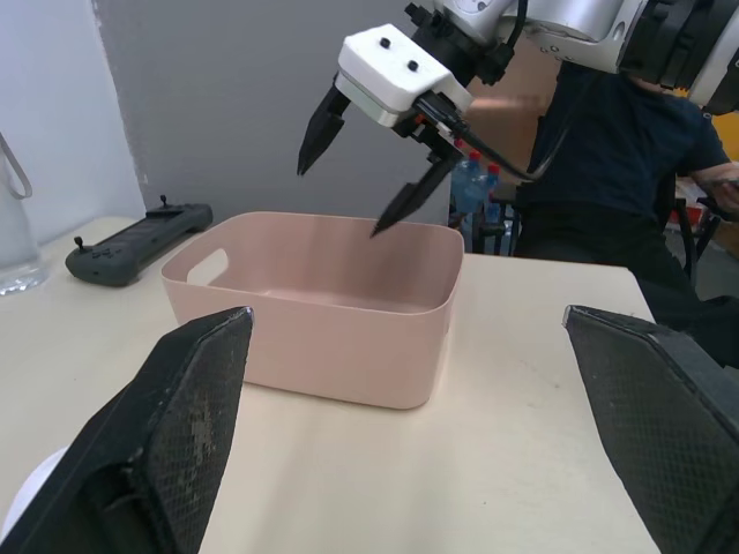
the spot at column 536, row 361/the seated person at pixel column 628, row 173 farther from lens = seated person at pixel column 628, row 173
the spot at column 657, row 458/the spot at column 333, row 525 farther from lens = spot at column 333, row 525
the spot at column 517, row 395/the spot at column 165, row 350 farther from lens = spot at column 517, row 395
the spot at column 169, row 399/the spot at column 266, row 521 farther from lens = spot at column 266, row 521
